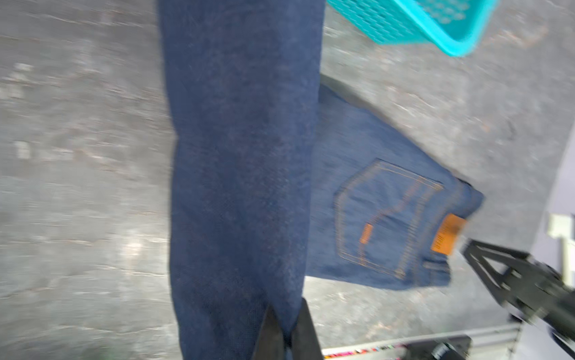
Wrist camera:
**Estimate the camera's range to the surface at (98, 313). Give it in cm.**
24.9

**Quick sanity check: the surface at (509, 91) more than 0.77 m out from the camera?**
no

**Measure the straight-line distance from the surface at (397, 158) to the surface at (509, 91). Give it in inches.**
11.9

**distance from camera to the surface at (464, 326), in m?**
0.529

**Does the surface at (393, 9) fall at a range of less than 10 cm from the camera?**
no

